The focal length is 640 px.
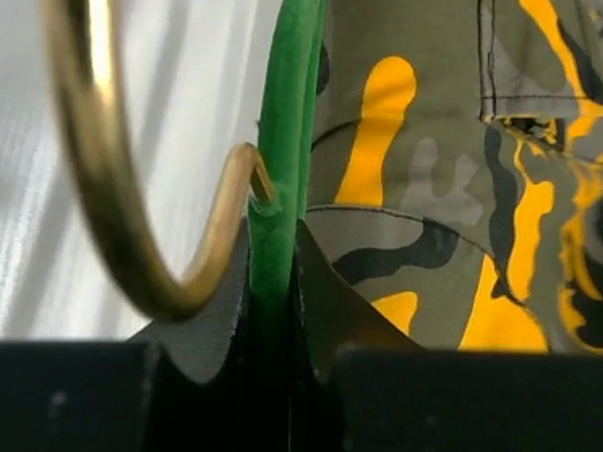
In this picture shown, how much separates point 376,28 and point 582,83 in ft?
0.360

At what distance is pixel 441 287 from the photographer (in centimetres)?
22.9

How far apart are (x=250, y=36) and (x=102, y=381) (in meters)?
0.210

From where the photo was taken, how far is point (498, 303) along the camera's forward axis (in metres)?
0.252

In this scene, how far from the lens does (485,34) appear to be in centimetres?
23.8

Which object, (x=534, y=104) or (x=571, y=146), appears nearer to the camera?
(x=534, y=104)

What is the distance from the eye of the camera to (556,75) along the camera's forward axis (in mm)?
263

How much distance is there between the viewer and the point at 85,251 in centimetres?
19.1

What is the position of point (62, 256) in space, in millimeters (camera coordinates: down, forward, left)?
(9, 185, 70)

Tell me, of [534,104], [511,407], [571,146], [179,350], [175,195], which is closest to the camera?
[511,407]

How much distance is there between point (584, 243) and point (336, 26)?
6.92 inches

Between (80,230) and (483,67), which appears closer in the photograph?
(80,230)

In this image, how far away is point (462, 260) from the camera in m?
0.236

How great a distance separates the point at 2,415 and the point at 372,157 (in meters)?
0.192

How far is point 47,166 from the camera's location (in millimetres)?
178

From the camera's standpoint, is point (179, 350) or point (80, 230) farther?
point (80, 230)

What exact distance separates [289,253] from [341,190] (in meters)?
0.092

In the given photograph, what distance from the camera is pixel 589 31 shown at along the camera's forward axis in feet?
0.903

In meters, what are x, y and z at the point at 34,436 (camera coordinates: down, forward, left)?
(0.010, 0.032, 0.013)

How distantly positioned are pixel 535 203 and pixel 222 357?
226 millimetres

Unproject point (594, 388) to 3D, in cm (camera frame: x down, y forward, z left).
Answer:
(0.8, 3.5, -1.5)

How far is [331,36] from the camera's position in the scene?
221mm

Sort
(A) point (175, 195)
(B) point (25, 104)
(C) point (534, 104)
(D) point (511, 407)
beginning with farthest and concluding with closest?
1. (C) point (534, 104)
2. (A) point (175, 195)
3. (B) point (25, 104)
4. (D) point (511, 407)
